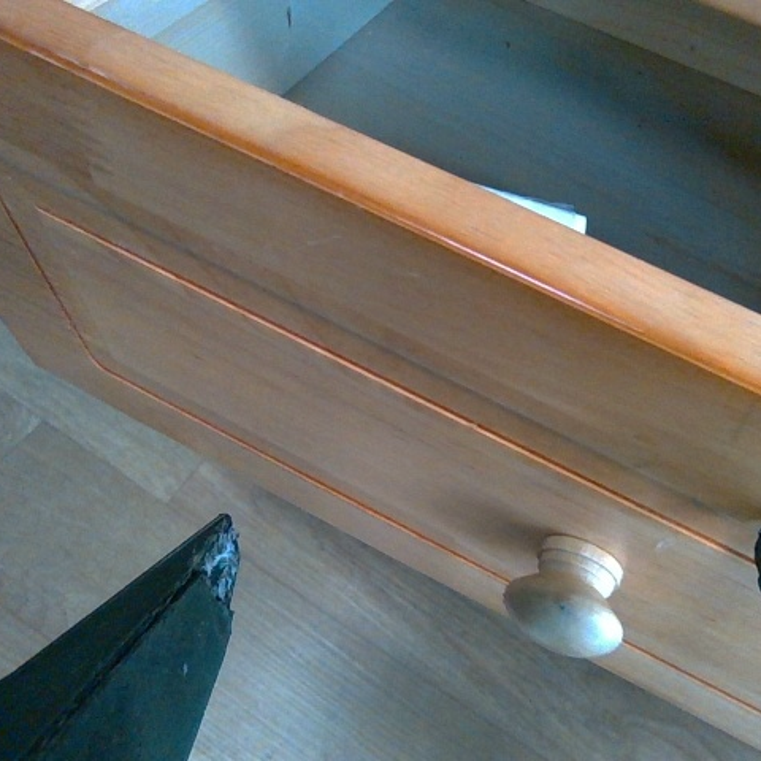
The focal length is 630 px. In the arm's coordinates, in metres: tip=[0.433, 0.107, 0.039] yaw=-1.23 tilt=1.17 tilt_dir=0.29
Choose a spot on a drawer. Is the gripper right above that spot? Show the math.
Drawer: at (405, 365)
Where the gripper would land: below the image
Offset right in the image ≈ -0.015 m
Offset up in the image ≈ 0.026 m
Image right, in the arm's axes = (cos(yaw), sin(yaw)) = (cos(-1.23), sin(-1.23)) = (0.334, -0.942)
Image up, in the arm's axes = (-sin(yaw), cos(yaw)) = (0.942, 0.334)
Move = offset right × image right + offset up × image up = -0.015 × (0.334, -0.942) + 0.026 × (0.942, 0.334) = (0.019, 0.023) m
Target = tip + move = (0.433, 0.107) + (0.019, 0.023) = (0.452, 0.130) m
Length of the move = √(0.019² + 0.023²) = 0.030 m
Lined up (within 0.02 m)? 0.030 ≥ 0.02, so no
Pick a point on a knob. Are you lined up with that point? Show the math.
Knob: at (565, 596)
Where the gripper would land: below the image
Offset right in the image ≈ 0.019 m
Offset up in the image ≈ -0.004 m
Image right, in the arm's axes = (cos(yaw), sin(yaw)) = (cos(-1.23), sin(-1.23)) = (0.334, -0.942)
Image up, in the arm's axes = (-sin(yaw), cos(yaw)) = (0.942, 0.334)
Move = offset right × image right + offset up × image up = 0.019 × (0.334, -0.942) + (-0.004) × (0.942, 0.334) = (0.003, -0.019) m
Target = tip + move = (0.433, 0.107) + (0.003, -0.019) = (0.436, 0.088) m
Length of the move = √(0.003² + (-0.019)²) = 0.019 m
Lined up (within 0.02 m)? 0.019 < 0.02, so yes
